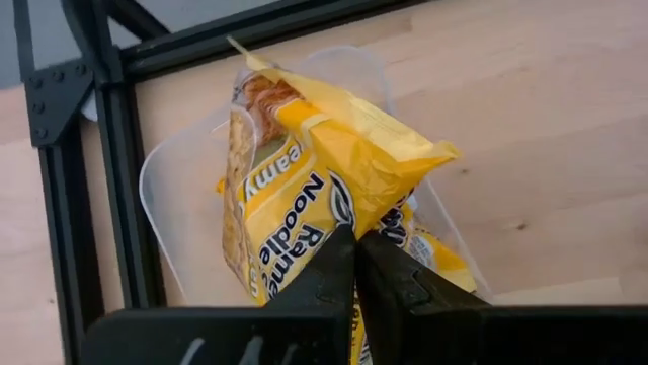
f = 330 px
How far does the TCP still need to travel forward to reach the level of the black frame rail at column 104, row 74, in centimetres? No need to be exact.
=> 15
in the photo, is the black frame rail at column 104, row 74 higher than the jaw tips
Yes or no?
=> yes
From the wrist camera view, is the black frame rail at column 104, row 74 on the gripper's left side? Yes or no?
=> yes
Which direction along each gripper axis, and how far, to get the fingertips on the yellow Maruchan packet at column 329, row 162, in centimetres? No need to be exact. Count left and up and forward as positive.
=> [1, 3, 0]
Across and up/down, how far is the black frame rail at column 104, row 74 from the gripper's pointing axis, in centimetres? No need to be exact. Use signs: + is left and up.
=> [17, 5]
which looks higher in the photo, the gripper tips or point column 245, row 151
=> point column 245, row 151
